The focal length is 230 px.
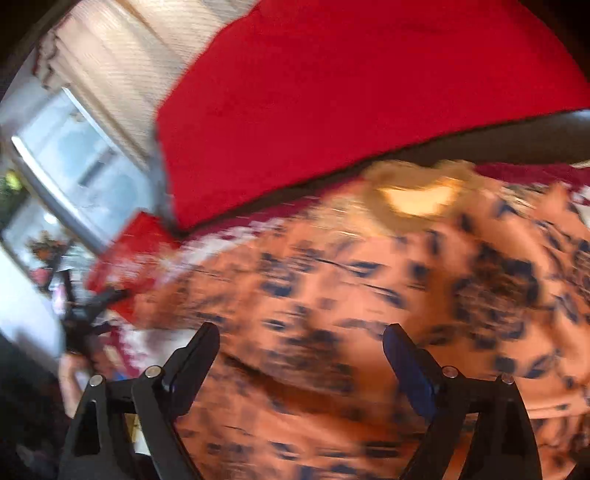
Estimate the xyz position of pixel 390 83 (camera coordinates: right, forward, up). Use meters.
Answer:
(0.137, 0.241, 0.261)

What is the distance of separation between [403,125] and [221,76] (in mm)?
448

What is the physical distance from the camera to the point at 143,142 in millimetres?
912

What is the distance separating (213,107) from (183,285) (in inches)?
17.10

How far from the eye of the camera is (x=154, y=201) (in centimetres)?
95.8

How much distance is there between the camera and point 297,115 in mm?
348

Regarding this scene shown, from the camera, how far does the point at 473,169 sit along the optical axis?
209 mm

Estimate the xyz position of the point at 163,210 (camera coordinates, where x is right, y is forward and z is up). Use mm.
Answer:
(-534, 780, 194)

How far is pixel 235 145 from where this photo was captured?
0.453 m

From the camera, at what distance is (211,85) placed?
0.430m

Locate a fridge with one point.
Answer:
(81, 163)

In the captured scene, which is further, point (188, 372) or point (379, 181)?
point (379, 181)

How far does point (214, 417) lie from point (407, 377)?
0.634ft

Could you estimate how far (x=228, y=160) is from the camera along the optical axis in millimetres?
480

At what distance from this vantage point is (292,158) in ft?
1.276

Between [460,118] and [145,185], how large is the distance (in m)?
1.404

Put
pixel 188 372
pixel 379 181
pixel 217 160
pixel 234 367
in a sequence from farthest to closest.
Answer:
1. pixel 217 160
2. pixel 379 181
3. pixel 234 367
4. pixel 188 372

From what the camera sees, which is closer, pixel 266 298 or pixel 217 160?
pixel 266 298
